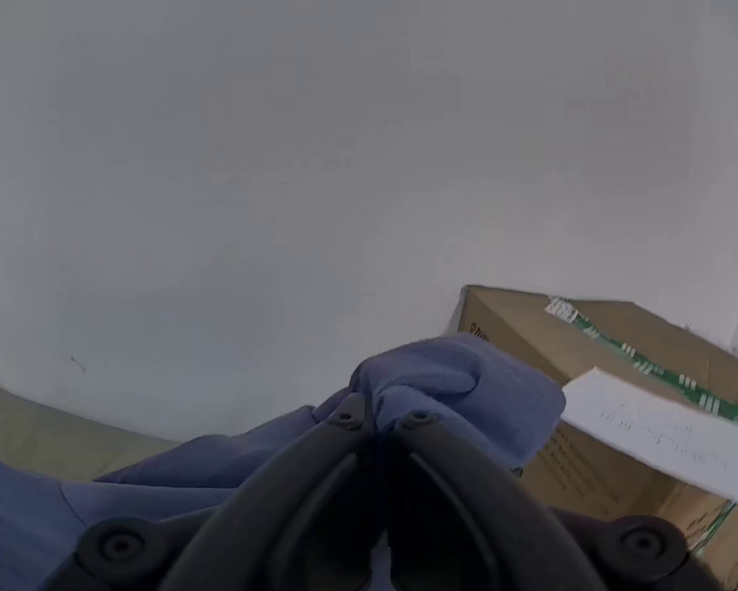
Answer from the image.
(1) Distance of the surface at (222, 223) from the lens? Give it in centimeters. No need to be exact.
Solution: Around 69 cm
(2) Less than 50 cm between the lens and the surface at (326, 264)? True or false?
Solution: False
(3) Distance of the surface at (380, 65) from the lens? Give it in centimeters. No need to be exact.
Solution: Around 62 cm
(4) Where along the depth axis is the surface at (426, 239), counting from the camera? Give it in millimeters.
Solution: Around 751 mm
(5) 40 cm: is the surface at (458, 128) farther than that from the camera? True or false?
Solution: True
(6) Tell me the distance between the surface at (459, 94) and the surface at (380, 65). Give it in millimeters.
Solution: Around 171 mm
